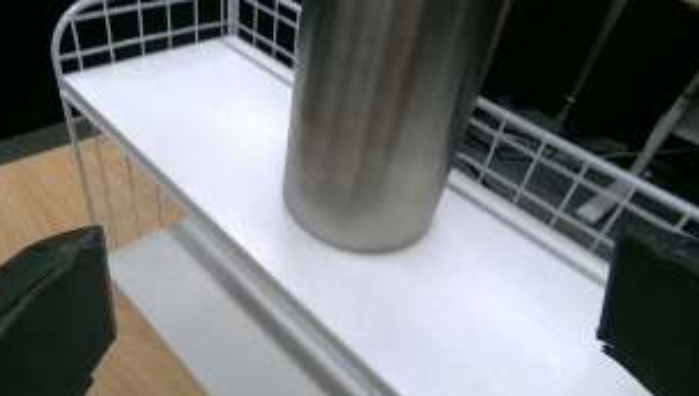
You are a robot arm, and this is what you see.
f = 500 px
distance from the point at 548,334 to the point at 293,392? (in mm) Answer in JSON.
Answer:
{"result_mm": 227}
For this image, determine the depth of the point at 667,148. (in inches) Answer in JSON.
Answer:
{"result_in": 80.8}
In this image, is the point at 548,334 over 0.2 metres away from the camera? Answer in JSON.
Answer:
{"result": true}
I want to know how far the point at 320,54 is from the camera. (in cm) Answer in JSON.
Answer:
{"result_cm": 20.5}
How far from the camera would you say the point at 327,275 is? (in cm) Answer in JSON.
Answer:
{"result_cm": 24.5}
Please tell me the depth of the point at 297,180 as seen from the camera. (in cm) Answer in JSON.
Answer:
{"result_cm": 25.3}
